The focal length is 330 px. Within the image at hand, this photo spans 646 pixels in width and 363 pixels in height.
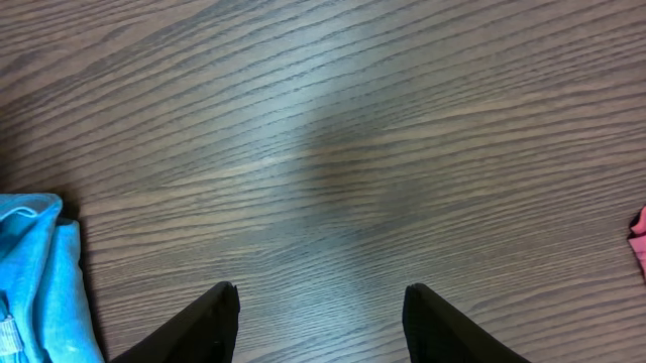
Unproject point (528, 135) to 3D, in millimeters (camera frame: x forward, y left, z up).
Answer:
(249, -160, 34)

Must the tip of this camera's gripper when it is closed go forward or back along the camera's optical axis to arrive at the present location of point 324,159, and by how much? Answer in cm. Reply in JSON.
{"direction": "forward", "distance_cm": 16.0}

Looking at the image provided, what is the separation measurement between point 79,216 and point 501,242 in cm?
34.8

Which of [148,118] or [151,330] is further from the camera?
[151,330]

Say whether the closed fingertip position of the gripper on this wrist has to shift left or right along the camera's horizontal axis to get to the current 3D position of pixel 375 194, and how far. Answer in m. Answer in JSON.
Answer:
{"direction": "right", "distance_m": 0.045}

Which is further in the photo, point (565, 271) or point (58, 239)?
point (565, 271)

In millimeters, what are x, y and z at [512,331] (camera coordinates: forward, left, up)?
(285, -169, -133)

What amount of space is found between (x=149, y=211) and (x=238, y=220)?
7.3 centimetres

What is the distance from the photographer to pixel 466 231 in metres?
0.266

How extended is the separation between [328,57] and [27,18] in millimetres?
220

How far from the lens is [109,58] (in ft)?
0.791

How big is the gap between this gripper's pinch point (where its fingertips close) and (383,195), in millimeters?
175

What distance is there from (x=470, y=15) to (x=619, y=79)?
0.399 ft

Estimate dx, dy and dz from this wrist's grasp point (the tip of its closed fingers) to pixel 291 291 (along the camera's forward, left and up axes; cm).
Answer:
(18.4, 2.4, -6.1)

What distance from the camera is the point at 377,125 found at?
249 mm

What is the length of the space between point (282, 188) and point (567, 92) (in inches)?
8.97

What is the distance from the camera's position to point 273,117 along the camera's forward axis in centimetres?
24.9

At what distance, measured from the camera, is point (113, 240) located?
271 millimetres

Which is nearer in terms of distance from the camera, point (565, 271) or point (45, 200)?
point (45, 200)

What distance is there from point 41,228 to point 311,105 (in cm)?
22.0

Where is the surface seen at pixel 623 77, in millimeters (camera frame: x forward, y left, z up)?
(240, -224, 76)

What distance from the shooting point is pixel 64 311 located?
0.842 ft

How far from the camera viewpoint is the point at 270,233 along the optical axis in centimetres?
26.8

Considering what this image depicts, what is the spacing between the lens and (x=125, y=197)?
0.863 ft

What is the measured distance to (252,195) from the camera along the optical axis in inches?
10.31
